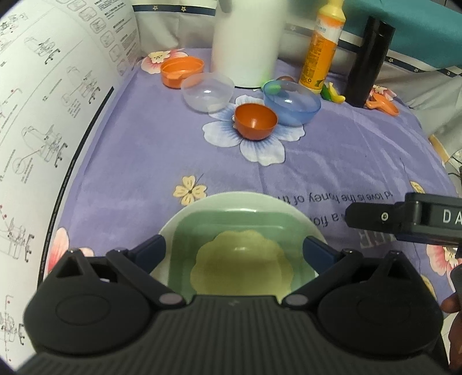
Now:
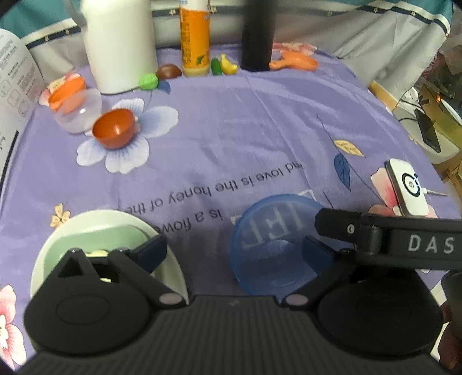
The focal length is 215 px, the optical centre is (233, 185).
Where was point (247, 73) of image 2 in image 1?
[349, 105]
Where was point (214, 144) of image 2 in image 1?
[336, 162]
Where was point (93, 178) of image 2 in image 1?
[229, 161]
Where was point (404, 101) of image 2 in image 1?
[453, 157]
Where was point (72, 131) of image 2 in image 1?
[194, 107]
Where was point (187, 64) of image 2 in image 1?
[307, 83]
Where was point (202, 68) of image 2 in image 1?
[317, 90]
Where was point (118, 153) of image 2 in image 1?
[254, 145]
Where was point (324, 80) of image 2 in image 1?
[402, 127]
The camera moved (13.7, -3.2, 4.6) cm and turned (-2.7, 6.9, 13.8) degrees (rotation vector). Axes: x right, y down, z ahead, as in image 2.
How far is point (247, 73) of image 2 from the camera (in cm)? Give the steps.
Match in image 1: (349, 105)
Lens distortion: too large to triangulate
Estimated depth ~ 39.6 cm
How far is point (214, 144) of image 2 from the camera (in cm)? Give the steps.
Match in image 1: (336, 162)
Lens distortion: too large to triangulate
Estimated depth ~ 28.3 cm
